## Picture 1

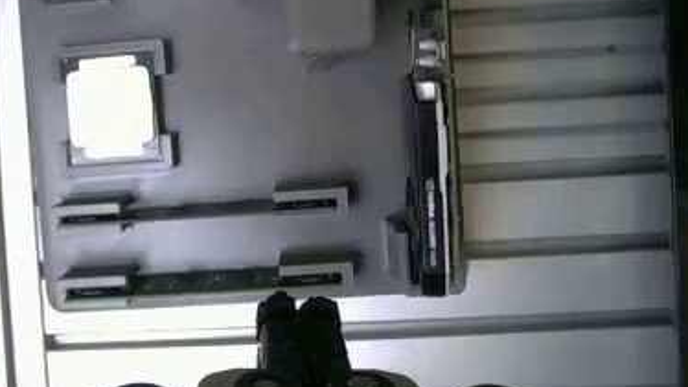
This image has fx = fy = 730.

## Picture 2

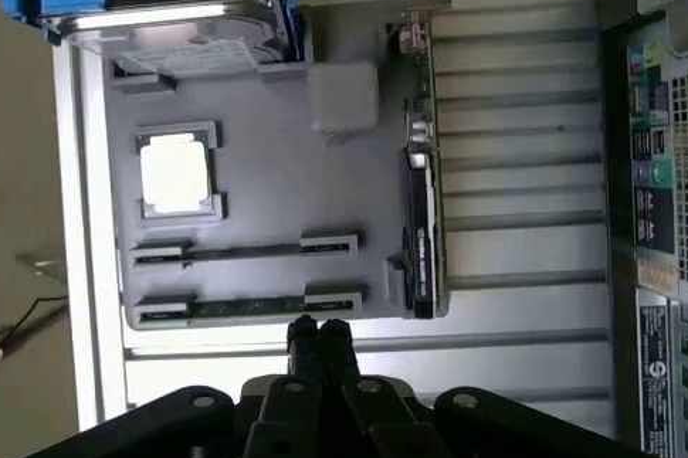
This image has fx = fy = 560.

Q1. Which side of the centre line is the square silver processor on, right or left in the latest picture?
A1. Left

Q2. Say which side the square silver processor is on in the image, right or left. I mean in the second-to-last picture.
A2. Left

